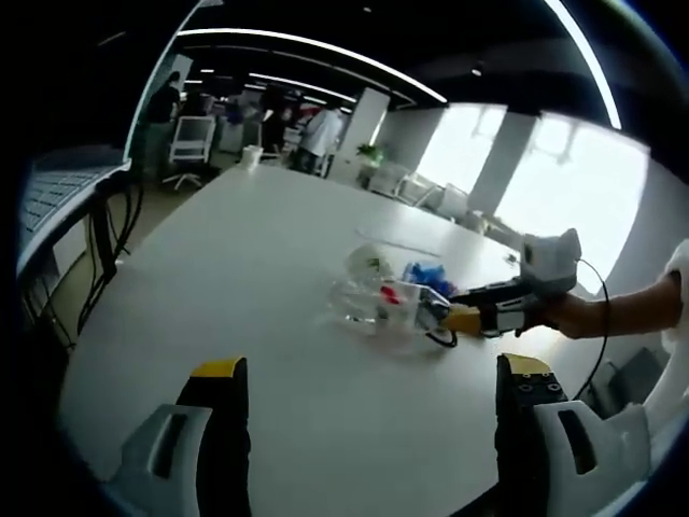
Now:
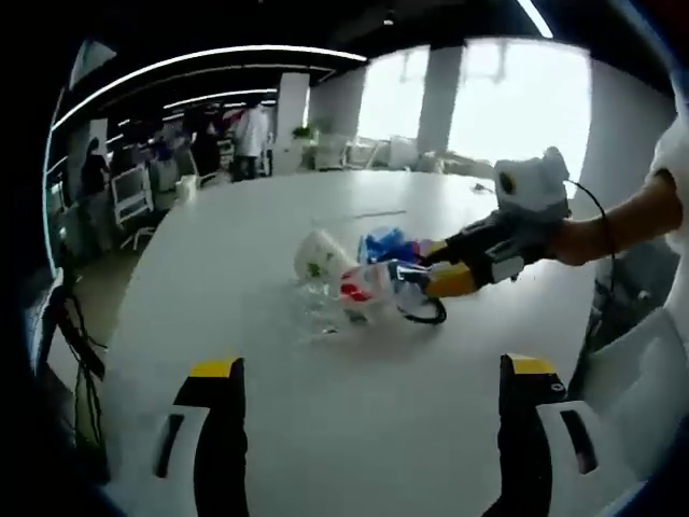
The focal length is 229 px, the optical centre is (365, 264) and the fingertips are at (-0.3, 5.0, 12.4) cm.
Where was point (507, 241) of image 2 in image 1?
[516, 300]
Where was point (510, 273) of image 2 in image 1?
[512, 325]
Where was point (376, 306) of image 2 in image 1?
[402, 314]
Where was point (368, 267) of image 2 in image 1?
[407, 284]
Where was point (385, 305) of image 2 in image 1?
[408, 318]
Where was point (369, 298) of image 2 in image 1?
[399, 308]
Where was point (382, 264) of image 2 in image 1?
[417, 286]
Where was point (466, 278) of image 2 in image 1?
[476, 319]
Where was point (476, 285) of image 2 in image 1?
[482, 327]
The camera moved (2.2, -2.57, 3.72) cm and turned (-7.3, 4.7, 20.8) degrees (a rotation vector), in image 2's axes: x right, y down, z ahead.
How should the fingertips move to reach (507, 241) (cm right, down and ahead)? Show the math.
Same point in image 1: (516, 300)
Lens distortion: large, but it has little effect on this depth
Corrected for the turn = (516, 300) rotated by (7.3, -4.7, -20.8) degrees = (489, 220)
Disparity in y = 220 - 241 = -21 px
Pixels from centre = 220 - 264 = -44 px
Depth = (focal length * move down - pixels from centre * move ahead) / disparity = (229 * (-2.57) - (-44) * 3.72) / (-21) = (-588.53 - (-163.68)) / (-21) = -424.85 / (-21) = 20.2 cm
Right of the camera ≈ 14.6 cm
Down from the camera ≈ -2.3 cm
From the fingertips = (right, down, depth) - fingertips = (14.6, -2.3, 20.2) - (-0.3, 5.0, 12.4) = (14.9, -7.3, 7.8) cm
Would the fingertips close on that exact spot? no
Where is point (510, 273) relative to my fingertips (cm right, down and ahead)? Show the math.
Same point in image 1: (512, 325)
Lens distortion: large, but it has little effect on this depth
Corrected for the turn = (512, 325) rotated by (7.3, -4.7, -20.8) degrees = (492, 244)
Disparity in y = 244 - 273 = -29 px
Pixels from centre = 244 - 264 = -20 px
Depth = (focal length * move down - pixels from centre * move ahead) / disparity = (229 * (-2.57) - (-20) * 3.72) / (-29) = (-588.53 - (-74.4)) / (-29) = -514.13 / (-29) = 17.7 cm
Right of the camera ≈ 13.1 cm
Down from the camera ≈ 0.8 cm
From the fingertips = (right, down, depth) - fingertips = (13.1, 0.8, 17.7) - (-0.3, 5.0, 12.4) = (13.4, -4.2, 5.3) cm
Would the fingertips close on that exact spot? no
